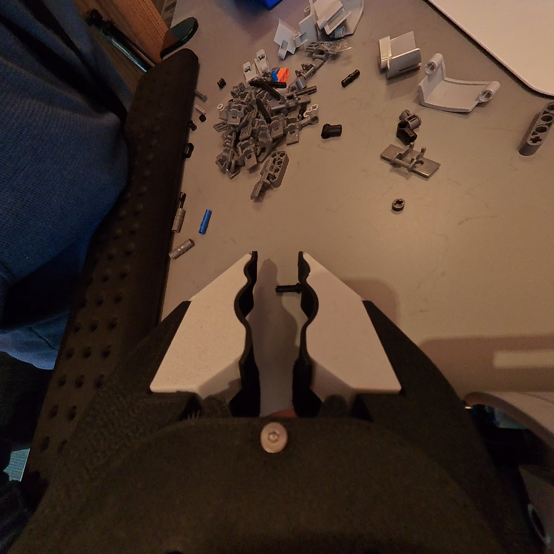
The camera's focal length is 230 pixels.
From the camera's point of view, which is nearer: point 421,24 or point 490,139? Point 490,139
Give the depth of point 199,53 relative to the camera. About 333 millimeters
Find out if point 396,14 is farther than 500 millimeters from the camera No
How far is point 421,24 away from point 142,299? About 332 millimeters
